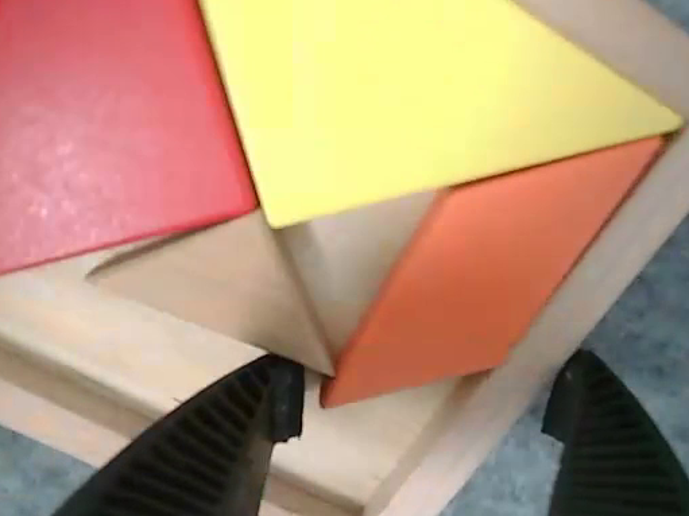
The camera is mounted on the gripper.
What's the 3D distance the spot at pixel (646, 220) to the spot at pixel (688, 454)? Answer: 57mm
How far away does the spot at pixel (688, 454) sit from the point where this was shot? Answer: 134mm
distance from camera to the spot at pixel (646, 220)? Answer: 112mm
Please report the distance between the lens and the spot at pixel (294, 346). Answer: 122mm
